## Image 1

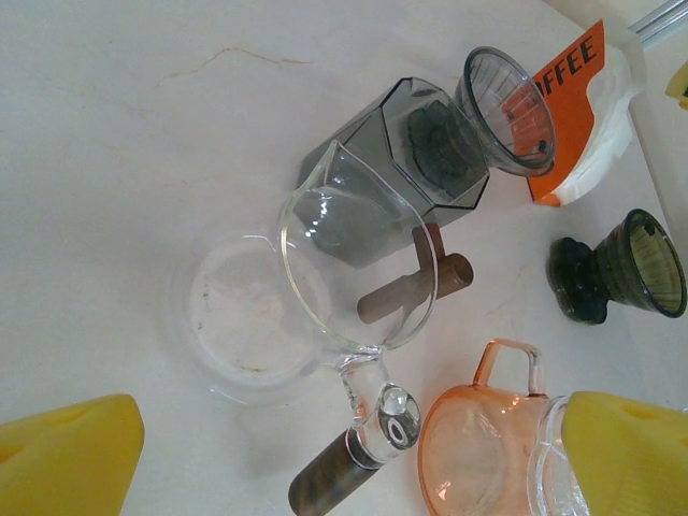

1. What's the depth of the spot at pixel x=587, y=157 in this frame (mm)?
411 mm
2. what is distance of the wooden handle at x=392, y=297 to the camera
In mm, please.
245 mm
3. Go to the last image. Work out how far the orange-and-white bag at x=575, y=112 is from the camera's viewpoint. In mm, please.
406 mm
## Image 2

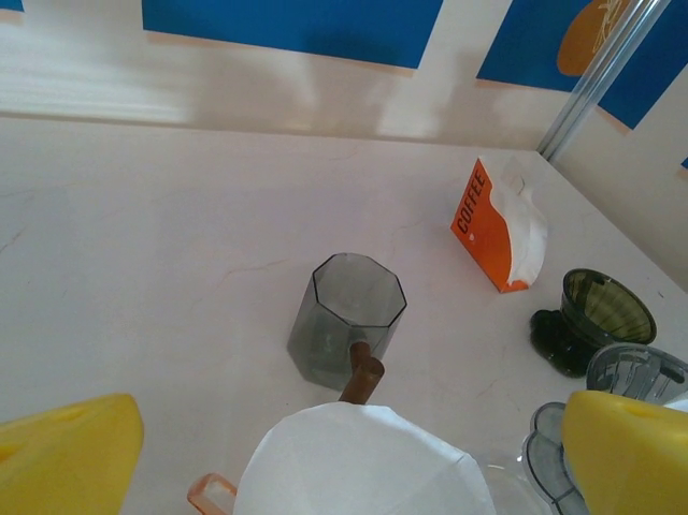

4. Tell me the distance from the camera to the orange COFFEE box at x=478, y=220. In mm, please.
558 mm
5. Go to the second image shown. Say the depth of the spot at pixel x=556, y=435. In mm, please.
273 mm
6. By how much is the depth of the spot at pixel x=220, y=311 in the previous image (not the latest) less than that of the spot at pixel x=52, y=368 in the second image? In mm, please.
100 mm
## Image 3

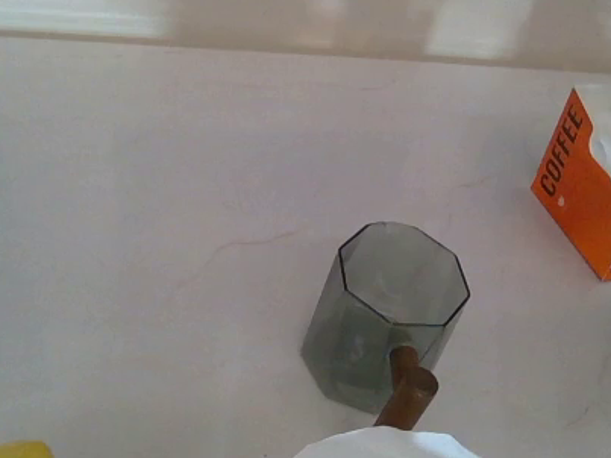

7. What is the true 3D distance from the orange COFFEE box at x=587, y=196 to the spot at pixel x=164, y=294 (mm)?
373 mm
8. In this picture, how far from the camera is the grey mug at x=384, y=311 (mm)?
358 mm
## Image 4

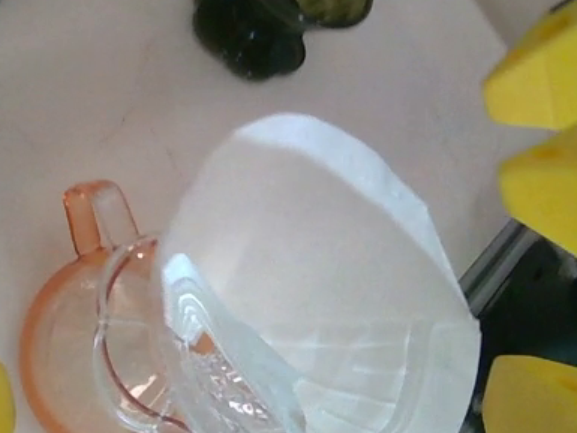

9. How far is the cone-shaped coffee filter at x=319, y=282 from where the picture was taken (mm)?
210 mm
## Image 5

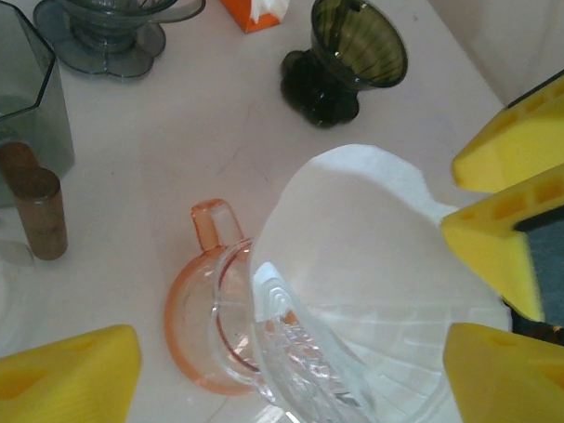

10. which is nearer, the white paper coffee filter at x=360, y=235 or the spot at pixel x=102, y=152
the white paper coffee filter at x=360, y=235
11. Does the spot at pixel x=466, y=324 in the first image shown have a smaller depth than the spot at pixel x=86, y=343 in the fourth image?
no
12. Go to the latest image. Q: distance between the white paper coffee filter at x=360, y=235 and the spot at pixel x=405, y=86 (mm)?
374 mm
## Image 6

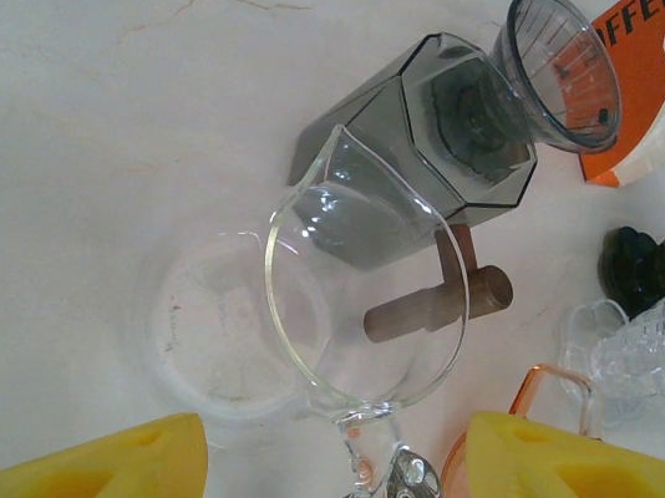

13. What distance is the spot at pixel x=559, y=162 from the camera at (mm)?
415 mm
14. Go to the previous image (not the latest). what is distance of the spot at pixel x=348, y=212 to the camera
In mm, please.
153 mm
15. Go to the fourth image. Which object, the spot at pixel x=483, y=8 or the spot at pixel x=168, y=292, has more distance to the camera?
the spot at pixel x=483, y=8
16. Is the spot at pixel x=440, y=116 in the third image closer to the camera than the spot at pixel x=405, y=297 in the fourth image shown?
no
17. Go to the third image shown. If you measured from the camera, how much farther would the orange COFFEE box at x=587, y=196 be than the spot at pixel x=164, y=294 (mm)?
90 mm
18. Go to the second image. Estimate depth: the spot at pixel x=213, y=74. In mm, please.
604 mm
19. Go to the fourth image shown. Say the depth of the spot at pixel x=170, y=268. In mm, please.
144 mm
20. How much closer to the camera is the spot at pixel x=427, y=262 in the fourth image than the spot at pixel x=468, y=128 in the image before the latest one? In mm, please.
299 mm
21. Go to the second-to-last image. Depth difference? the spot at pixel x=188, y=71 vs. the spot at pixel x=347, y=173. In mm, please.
194 mm
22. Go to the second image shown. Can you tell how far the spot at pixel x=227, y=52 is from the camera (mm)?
591 mm
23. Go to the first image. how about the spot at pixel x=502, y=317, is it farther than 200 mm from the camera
yes
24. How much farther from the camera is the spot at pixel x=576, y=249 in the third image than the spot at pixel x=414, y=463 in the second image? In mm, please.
366 mm
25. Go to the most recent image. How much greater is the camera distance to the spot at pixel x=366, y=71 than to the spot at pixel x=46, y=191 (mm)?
116 mm
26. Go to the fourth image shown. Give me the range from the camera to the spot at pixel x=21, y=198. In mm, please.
301 mm
